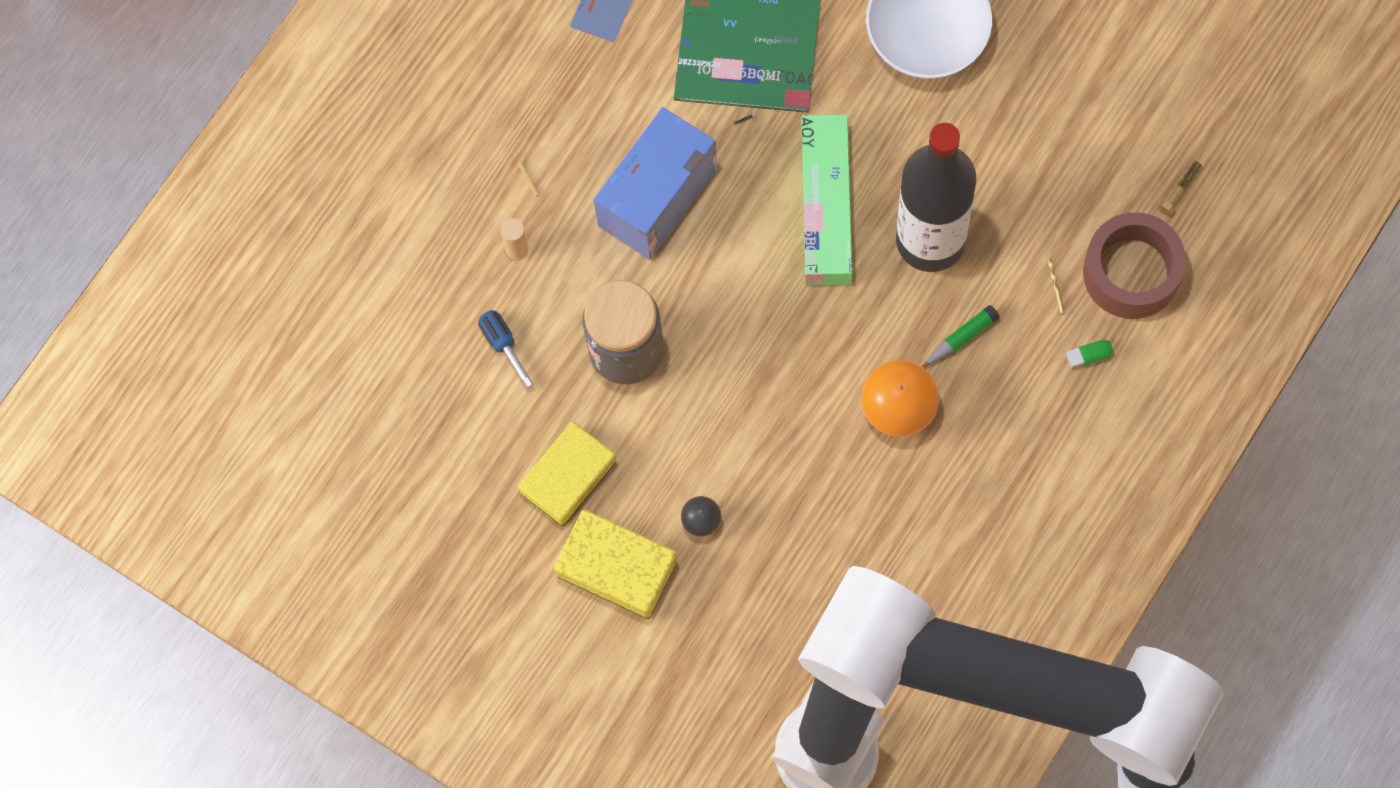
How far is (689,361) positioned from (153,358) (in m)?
0.578

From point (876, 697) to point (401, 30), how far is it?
121.4 cm

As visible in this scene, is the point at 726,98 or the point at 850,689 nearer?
the point at 850,689

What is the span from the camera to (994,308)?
3.174 metres

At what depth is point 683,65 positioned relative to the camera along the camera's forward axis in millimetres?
3272

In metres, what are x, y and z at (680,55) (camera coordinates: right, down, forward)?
(-0.021, -0.373, 3.276)

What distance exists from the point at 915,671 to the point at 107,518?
3.604 ft

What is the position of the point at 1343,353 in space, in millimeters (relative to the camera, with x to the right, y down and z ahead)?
(834, -52, 3854)

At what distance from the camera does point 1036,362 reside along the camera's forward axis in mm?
3174

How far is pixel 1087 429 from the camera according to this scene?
315.1 centimetres

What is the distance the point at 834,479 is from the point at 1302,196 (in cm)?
59.9

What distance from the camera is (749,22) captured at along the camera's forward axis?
129.31 inches

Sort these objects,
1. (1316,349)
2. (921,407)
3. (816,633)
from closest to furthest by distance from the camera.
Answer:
(816,633) < (921,407) < (1316,349)

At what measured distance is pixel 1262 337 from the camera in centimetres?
317.5

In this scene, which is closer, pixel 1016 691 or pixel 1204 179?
pixel 1016 691

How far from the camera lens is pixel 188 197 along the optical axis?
10.682 ft

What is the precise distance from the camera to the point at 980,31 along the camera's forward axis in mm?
3255

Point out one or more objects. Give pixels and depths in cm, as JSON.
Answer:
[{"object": "sponge", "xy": [567, 473], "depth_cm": 312.2}, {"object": "ball", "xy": [701, 516], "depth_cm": 309.3}]
